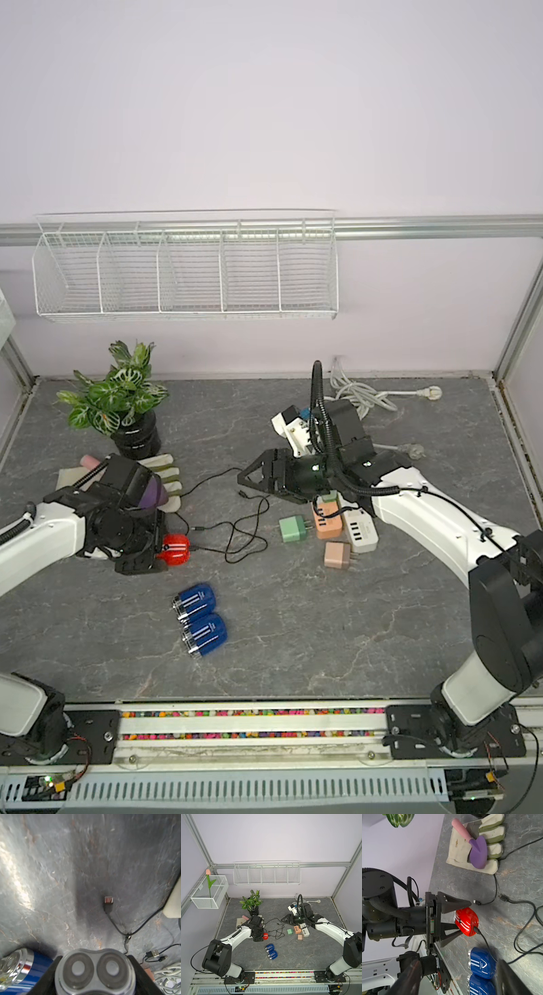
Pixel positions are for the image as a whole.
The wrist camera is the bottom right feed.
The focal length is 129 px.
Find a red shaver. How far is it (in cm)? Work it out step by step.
Location: (468, 922)
Edge pixels: (458, 927), (476, 914)
Size in the image = √((476 - 458)² + (927 - 914)²) = 22 px
True size ≈ 4.5 cm
Distance = focal length · true size / size in the image = 129 · 4.5 / 22 = 26.4 cm
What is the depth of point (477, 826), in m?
0.365
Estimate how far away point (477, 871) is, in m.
0.351
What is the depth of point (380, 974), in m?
0.386
